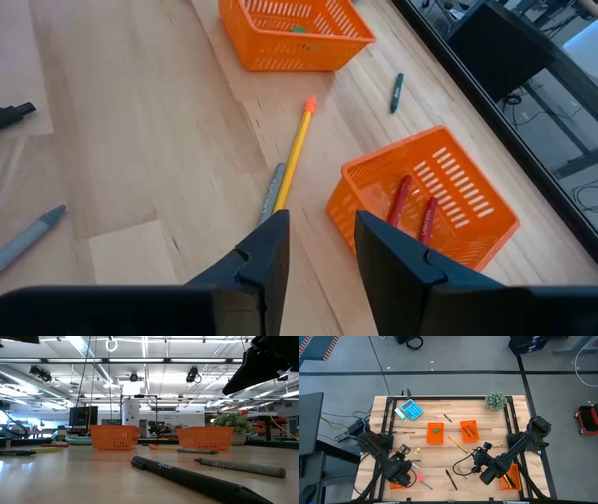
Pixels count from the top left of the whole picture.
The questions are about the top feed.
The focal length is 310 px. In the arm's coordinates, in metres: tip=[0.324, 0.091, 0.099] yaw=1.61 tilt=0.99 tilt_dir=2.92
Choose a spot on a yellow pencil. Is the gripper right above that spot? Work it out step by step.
Yellow pencil: at (291, 163)
Going straight down, the gripper lands at: (248, 288)
Error right in the image ≈ 0.027 m
Error up in the image ≈ 0.105 m
Image right, in the arm's axes = (cos(yaw), sin(yaw)) = (cos(1.61), sin(1.61)) = (-0.039, 0.999)
Image up, in the arm's axes = (-sin(yaw), cos(yaw)) = (-0.999, -0.039)
Move = error right × image right + error up × image up = 0.027 × (-0.039, 0.999) + 0.105 × (-0.999, -0.039) = (-0.106, 0.023) m
Target = tip + move = (0.324, 0.091) + (-0.106, 0.023) = (0.218, 0.114) m
Distance to move = √((-0.106)² + 0.023²) = 0.108 m
Lined up (within 0.02 m)? 0.108 ≥ 0.02, so no
